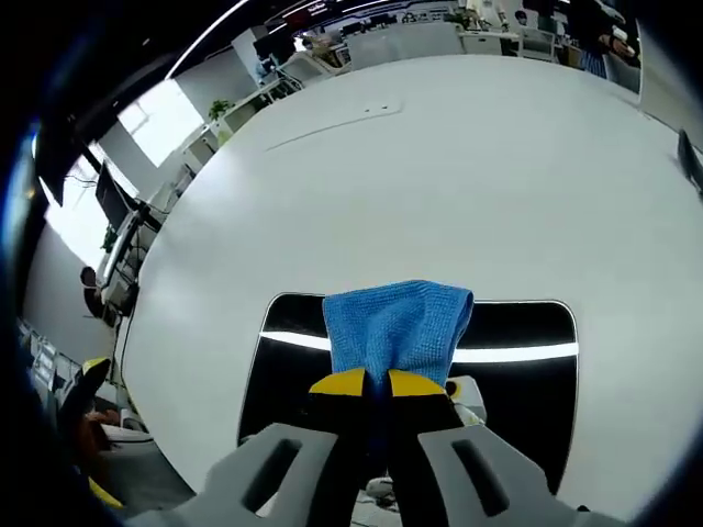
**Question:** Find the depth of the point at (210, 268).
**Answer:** 259 mm.

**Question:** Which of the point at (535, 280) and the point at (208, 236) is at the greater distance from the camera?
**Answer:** The point at (208, 236).

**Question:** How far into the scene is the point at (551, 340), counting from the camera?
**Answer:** 104 mm.

